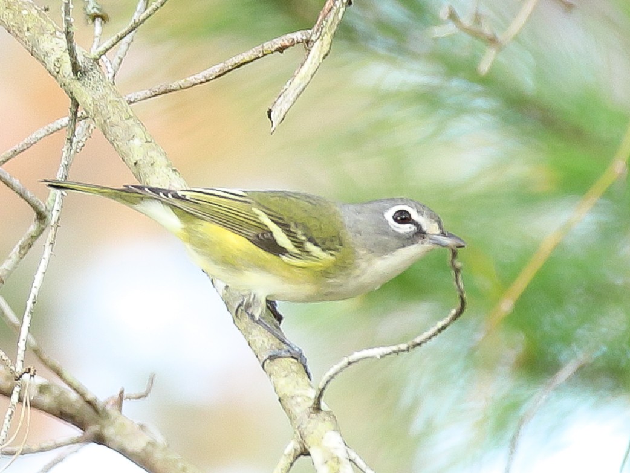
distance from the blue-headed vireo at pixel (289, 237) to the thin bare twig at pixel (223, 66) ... 105 mm.
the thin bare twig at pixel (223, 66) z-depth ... 356 mm.
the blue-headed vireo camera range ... 449 mm.
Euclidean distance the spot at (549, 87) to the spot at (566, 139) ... 18 mm.
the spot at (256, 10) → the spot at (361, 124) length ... 52 mm.
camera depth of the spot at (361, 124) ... 450 mm.
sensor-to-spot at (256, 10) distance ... 435 mm.
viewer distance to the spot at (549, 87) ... 426 mm.
